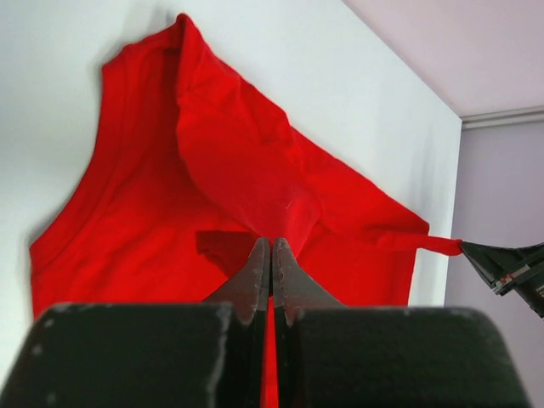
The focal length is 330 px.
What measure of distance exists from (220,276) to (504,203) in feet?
2.390

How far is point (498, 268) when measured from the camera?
0.534 metres

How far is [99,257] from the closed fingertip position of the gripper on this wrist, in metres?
0.184

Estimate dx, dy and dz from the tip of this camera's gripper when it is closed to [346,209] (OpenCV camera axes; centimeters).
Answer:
(10.7, -0.9, 34.0)

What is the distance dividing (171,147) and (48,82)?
10.1 centimetres

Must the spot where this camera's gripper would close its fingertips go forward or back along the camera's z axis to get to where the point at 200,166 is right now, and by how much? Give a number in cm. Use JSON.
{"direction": "forward", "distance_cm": 14.9}

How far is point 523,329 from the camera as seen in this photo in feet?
2.322

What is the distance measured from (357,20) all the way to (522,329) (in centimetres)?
72.2

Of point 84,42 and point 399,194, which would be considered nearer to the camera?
point 84,42

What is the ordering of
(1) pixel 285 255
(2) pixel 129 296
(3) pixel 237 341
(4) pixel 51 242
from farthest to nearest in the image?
(2) pixel 129 296, (4) pixel 51 242, (1) pixel 285 255, (3) pixel 237 341

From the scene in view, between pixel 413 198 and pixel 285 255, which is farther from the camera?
pixel 413 198

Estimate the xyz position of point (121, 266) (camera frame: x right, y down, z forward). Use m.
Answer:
(-0.130, 0.053, 0.277)

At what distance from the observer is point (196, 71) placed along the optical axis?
0.972 feet

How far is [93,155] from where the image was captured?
0.261 meters

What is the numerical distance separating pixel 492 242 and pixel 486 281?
273 millimetres

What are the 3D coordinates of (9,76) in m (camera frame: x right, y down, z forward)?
(-0.181, -0.086, 0.223)

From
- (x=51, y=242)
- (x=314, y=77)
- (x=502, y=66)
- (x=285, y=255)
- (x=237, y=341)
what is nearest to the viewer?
(x=237, y=341)

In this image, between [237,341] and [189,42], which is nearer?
[237,341]

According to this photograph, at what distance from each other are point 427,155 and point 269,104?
1.511 ft

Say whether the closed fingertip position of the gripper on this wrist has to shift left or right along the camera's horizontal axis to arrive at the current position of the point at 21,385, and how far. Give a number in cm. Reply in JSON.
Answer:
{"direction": "left", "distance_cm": 2.1}

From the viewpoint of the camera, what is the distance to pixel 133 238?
0.283m

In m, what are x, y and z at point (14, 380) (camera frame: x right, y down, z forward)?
(-0.024, 0.016, 0.030)

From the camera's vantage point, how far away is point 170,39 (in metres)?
0.289

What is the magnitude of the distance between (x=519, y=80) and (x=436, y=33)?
24.0 cm

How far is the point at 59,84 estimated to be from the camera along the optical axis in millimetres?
243

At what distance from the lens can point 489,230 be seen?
777 millimetres

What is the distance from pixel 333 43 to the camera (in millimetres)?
460
